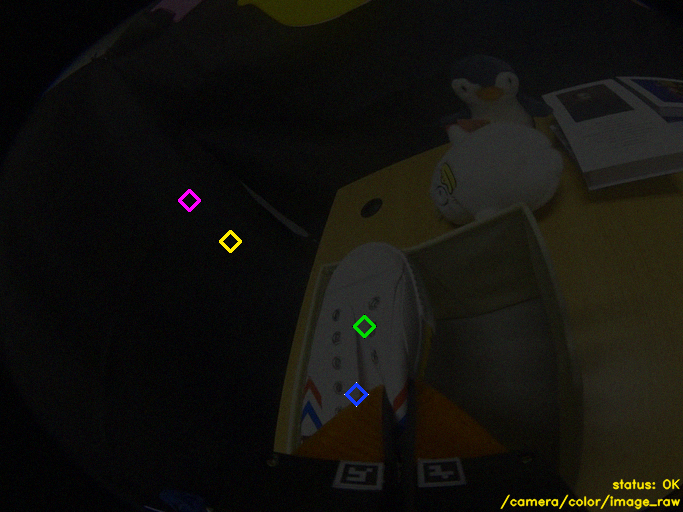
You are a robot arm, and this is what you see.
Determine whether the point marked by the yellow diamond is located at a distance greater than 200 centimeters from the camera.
No

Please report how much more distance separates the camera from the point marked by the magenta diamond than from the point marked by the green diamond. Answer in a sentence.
In this image, the point marked by the magenta diamond is behind the point marked by the green diamond by roughly 58 centimeters.

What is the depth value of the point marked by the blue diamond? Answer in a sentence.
The point marked by the blue diamond sits 13 centimeters from the camera.

